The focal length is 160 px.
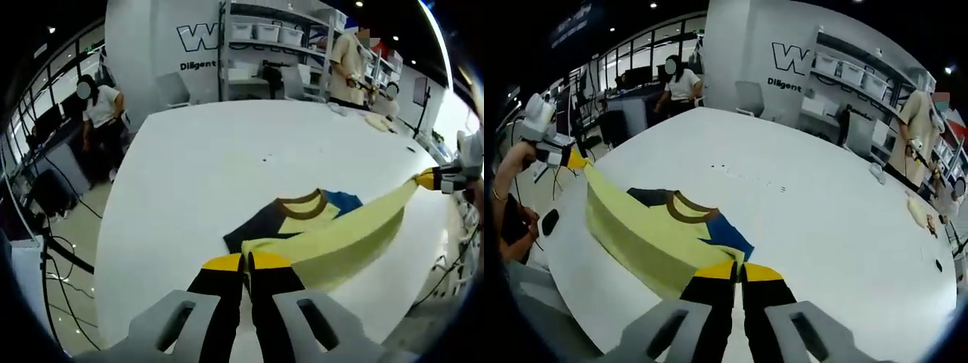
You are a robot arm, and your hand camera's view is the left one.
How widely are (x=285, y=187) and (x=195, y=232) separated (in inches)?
9.40

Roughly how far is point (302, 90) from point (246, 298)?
2.037 meters

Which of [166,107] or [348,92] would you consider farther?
[166,107]

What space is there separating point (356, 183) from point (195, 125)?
25.35 inches

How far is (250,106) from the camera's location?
812 mm

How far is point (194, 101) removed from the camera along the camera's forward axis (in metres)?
2.168

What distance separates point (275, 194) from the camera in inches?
14.74

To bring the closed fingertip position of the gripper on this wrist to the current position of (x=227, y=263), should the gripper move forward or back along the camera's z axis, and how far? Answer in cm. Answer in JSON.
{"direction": "back", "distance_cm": 3.1}

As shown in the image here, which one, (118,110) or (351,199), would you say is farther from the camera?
(118,110)

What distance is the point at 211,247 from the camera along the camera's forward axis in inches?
10.96

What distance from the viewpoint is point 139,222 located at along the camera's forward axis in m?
0.298

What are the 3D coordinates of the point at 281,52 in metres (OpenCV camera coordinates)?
(0.595, -2.144, 1.982)

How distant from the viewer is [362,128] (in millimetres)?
763

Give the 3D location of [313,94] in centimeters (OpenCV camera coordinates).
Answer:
(109.7, -142.1, 216.5)

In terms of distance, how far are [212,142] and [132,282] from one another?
18.57 inches

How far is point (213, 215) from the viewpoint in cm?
32.9

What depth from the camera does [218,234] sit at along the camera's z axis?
0.298 m

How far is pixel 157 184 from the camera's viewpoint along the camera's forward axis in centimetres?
38.1

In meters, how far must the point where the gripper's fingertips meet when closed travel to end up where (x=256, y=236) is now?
0.178

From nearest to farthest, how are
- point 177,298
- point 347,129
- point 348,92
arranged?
point 177,298 < point 347,129 < point 348,92

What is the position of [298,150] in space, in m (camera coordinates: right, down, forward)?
(0.176, -0.103, 0.513)

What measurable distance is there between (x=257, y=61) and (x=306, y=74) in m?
0.799

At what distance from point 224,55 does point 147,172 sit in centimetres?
171.5

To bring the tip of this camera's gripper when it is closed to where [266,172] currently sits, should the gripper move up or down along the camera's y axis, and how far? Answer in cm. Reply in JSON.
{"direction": "up", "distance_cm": 7.6}

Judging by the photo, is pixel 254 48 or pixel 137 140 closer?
pixel 137 140

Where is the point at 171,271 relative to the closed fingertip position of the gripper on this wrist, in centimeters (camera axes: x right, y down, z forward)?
(-13.2, 11.1, 11.1)

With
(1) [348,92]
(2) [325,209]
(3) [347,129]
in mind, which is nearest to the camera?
(2) [325,209]
